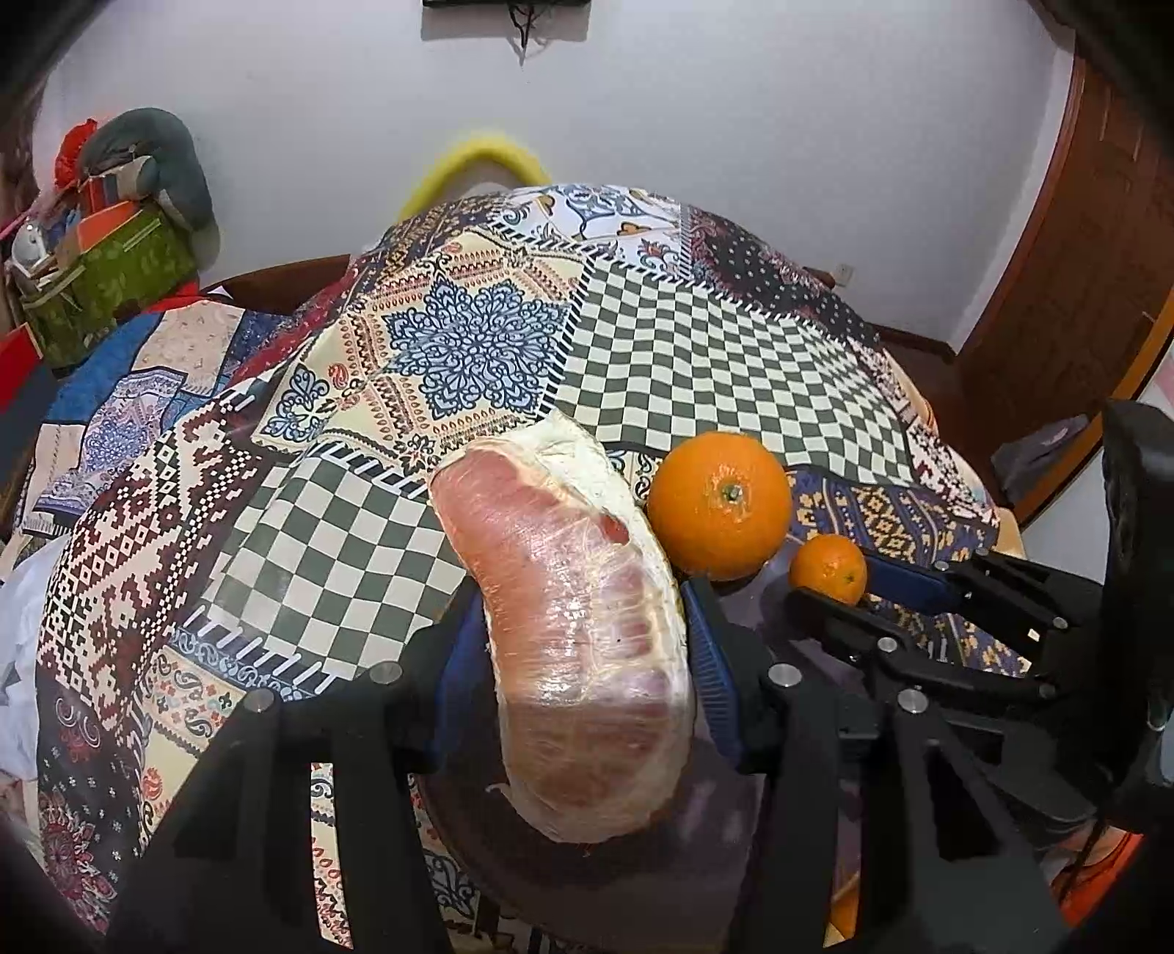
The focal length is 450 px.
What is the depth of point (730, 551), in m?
0.170
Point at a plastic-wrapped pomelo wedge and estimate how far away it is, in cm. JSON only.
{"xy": [571, 624], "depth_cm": 9.9}
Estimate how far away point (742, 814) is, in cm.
12.1
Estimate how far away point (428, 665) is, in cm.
7.9
